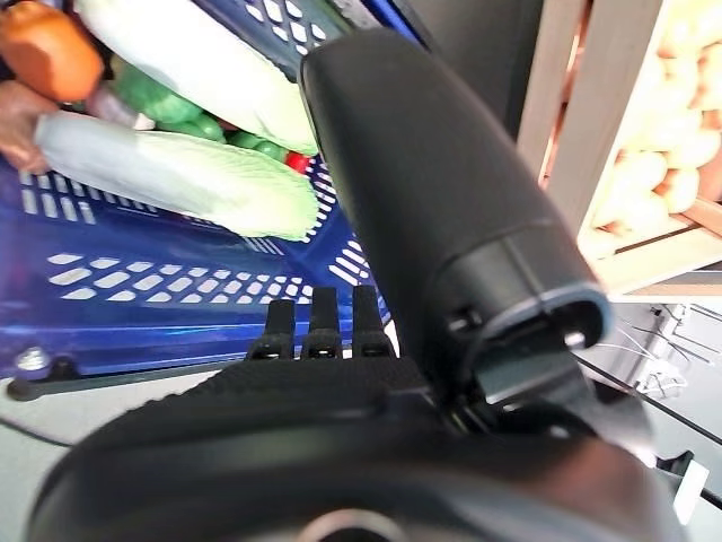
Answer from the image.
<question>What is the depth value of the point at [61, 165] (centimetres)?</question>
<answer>32 cm.</answer>
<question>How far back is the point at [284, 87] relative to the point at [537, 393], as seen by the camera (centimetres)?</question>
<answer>31 cm.</answer>
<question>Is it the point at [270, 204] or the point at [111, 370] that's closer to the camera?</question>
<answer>The point at [111, 370].</answer>
